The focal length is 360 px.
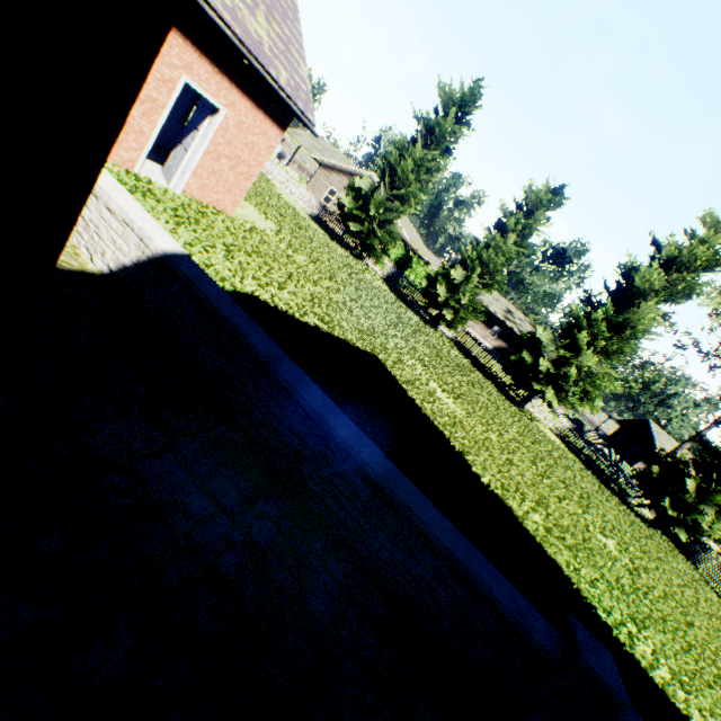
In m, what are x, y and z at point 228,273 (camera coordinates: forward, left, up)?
(6.61, 2.43, 1.60)

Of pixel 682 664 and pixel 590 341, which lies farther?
pixel 590 341

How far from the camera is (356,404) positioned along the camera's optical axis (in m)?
5.98

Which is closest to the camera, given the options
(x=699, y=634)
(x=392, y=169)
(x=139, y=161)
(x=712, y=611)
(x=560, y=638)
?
(x=560, y=638)

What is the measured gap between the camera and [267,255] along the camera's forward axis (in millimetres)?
9500

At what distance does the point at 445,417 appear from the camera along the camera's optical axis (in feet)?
29.7

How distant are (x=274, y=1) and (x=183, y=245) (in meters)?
6.98

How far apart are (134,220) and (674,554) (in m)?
26.1

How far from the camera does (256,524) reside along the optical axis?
114 inches

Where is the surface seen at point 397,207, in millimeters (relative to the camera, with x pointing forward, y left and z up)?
(22828, -2318, 9666)

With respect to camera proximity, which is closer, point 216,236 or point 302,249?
point 216,236

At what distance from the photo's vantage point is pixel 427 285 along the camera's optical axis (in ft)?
71.8

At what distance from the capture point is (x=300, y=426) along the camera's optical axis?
3.41 m

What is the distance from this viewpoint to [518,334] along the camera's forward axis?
4278 cm

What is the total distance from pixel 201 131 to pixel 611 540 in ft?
53.1

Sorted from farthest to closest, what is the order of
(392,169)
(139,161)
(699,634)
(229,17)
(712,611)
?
1. (392,169)
2. (712,611)
3. (699,634)
4. (139,161)
5. (229,17)

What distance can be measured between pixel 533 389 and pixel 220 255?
19627mm

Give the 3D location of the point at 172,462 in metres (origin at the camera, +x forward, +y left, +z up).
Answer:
(2.81, 1.46, -0.79)

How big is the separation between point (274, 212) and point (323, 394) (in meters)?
14.7

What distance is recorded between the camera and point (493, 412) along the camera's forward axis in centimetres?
1436

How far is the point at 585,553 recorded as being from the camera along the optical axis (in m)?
8.18

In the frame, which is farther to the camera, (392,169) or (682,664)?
(392,169)

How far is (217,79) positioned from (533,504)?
1163 centimetres
